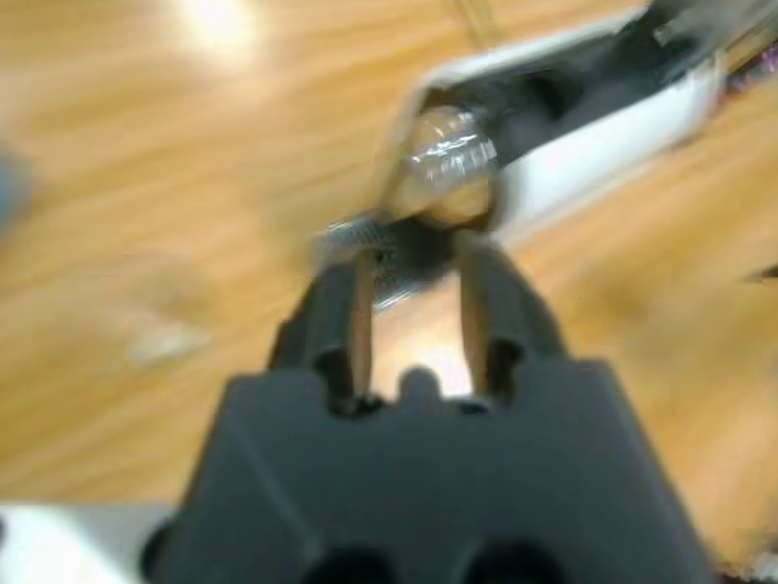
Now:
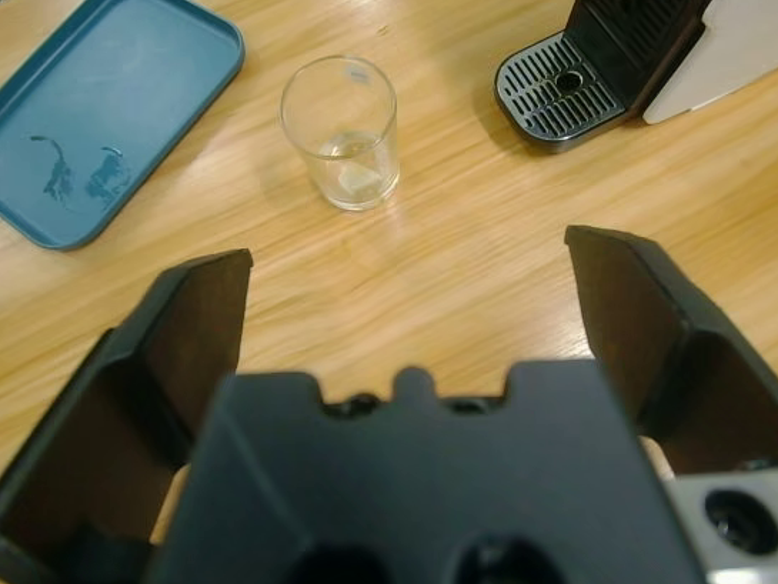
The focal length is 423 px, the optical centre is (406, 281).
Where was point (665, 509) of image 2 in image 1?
on the gripper
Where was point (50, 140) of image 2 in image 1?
out of view
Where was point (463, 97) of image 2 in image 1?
[286, 254]
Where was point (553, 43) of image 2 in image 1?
[366, 218]
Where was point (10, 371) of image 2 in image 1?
out of view
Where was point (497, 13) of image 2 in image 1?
[321, 172]
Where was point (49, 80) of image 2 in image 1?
out of view
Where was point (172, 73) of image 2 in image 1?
out of view
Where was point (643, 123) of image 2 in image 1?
[438, 286]
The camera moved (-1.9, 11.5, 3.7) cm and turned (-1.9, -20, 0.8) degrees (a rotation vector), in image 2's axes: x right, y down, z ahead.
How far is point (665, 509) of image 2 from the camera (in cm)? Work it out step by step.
In image 1: it moves with the camera, so can't triangulate
Depth by eye ≈ 4.2 cm
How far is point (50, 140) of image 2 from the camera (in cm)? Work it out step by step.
In image 1: out of view, so can't triangulate
Depth by eye ≈ 35.6 cm
